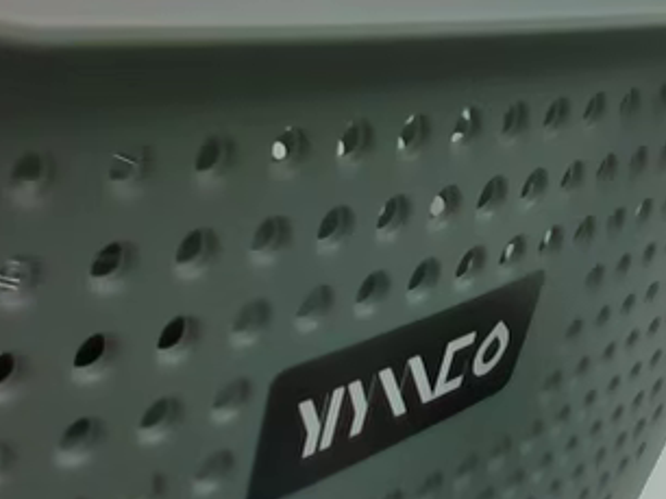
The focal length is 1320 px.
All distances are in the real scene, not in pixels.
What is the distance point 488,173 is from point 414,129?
0.020 metres

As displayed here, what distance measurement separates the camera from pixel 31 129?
0.114 metres

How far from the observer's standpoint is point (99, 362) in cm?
13.4

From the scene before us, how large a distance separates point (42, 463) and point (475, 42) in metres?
0.065

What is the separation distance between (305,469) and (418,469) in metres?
0.031

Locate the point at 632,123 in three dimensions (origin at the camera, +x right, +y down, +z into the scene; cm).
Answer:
(4.4, -1.8, 19.5)

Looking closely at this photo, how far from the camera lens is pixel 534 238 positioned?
0.188 metres

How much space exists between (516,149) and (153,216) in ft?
0.198

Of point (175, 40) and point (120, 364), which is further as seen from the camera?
point (120, 364)

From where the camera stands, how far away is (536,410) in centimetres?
22.1

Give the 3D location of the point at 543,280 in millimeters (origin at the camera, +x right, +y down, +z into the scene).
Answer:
(31, 4, 197)

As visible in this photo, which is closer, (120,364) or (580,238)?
(120,364)

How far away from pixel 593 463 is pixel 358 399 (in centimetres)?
10.7

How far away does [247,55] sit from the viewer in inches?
4.80

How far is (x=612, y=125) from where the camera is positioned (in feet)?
0.624

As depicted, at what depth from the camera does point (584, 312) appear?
0.713 feet

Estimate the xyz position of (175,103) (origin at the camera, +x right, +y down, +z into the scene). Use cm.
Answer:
(-1.4, -1.3, 12.3)

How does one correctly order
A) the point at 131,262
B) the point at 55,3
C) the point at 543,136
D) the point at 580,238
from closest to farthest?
the point at 55,3 < the point at 131,262 < the point at 543,136 < the point at 580,238

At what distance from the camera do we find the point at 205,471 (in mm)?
154

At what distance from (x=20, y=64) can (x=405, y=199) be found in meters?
0.062

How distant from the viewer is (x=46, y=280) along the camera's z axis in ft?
0.406

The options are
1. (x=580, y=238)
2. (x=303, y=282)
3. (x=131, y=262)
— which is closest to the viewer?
(x=131, y=262)

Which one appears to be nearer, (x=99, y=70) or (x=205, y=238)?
(x=99, y=70)
